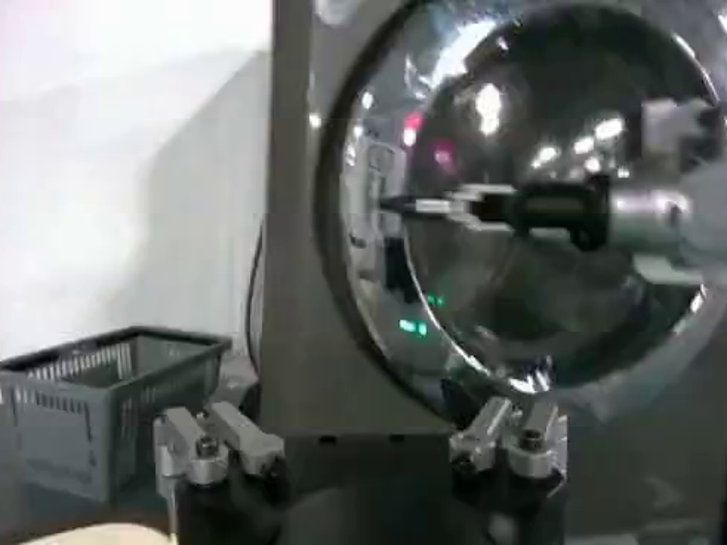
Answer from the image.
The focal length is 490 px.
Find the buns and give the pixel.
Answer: buns not visible
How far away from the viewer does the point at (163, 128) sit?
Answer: 121.8 centimetres
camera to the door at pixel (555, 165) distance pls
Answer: 63.7 centimetres
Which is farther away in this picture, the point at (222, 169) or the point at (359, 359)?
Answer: the point at (222, 169)
